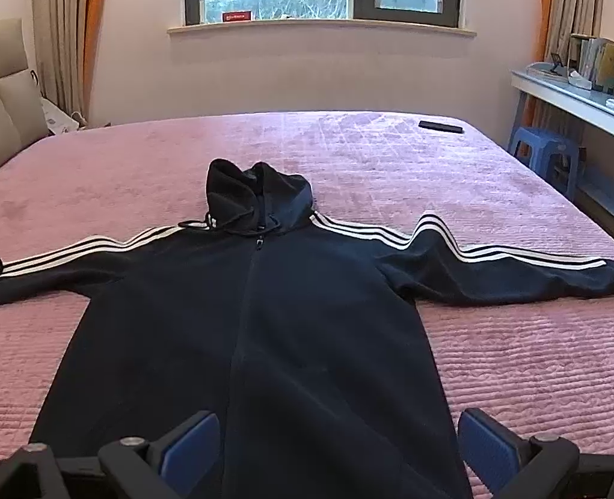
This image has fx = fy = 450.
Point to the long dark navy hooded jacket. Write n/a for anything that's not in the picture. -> (252, 333)
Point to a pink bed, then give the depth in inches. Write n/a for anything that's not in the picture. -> (564, 363), 20 inches
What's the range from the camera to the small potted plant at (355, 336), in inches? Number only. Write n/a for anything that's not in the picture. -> n/a
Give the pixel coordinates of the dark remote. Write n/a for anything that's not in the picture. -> (441, 127)
